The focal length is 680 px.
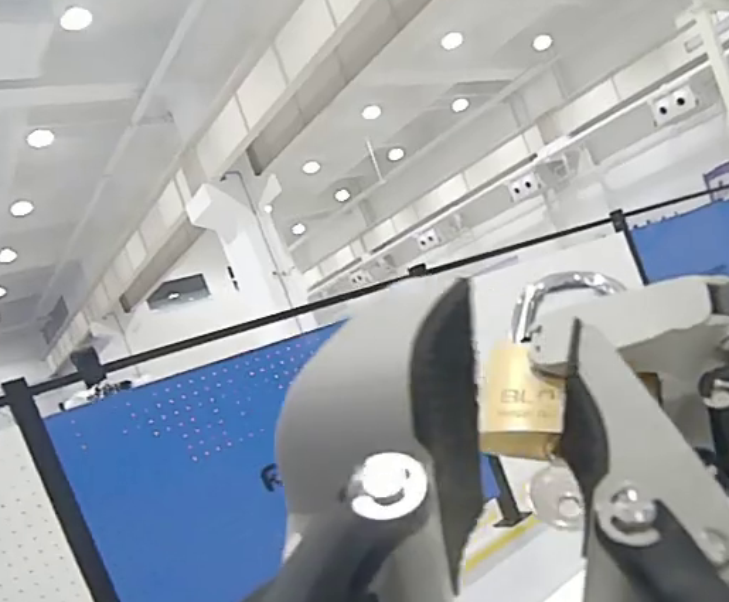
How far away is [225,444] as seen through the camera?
2.315m

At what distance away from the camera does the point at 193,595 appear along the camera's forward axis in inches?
84.81

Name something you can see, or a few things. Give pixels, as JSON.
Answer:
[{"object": "padlock", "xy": [517, 410]}, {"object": "silver key", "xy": [558, 497]}]

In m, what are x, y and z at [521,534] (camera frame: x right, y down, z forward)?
(0.588, 0.902, 2.512)

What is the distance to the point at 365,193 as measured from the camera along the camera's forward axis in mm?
9252

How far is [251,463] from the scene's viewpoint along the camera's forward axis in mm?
2336

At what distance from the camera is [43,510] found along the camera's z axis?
6.724 feet

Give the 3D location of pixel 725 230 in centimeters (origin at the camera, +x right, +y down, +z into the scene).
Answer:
(225.0, -47.0, 394.2)

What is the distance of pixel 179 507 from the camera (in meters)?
2.199

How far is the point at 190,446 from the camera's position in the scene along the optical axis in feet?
7.417

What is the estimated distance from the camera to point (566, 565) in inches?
82.79
